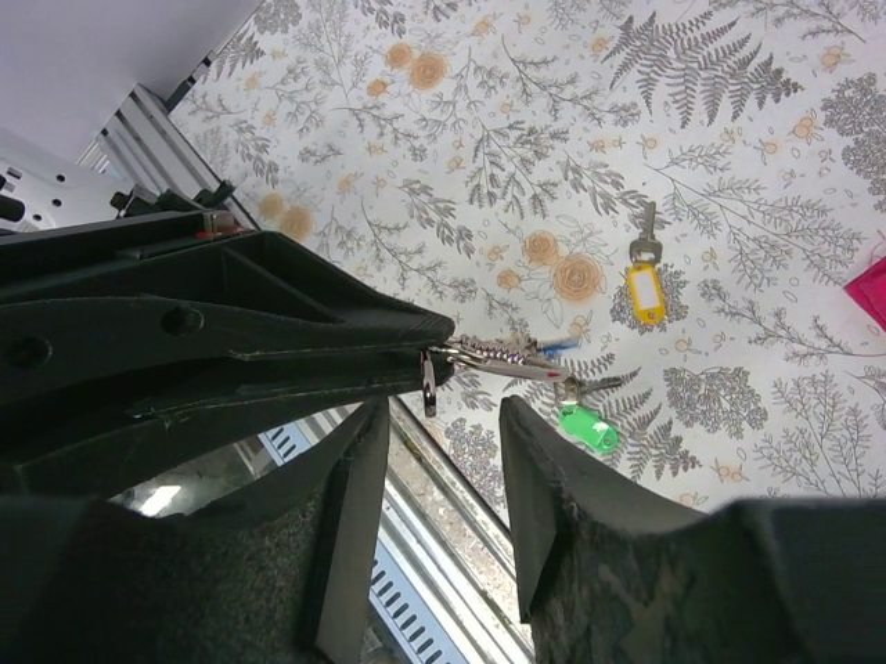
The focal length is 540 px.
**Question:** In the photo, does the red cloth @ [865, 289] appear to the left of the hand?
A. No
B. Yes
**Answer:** A

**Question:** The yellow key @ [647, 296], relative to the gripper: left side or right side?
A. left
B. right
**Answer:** B

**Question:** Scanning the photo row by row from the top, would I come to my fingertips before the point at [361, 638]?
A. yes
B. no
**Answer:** A

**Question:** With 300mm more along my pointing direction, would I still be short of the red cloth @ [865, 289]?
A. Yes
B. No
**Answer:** B

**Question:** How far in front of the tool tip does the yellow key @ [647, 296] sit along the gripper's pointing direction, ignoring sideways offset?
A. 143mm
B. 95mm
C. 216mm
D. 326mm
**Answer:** C

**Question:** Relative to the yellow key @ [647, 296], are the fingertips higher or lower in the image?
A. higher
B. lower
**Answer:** B

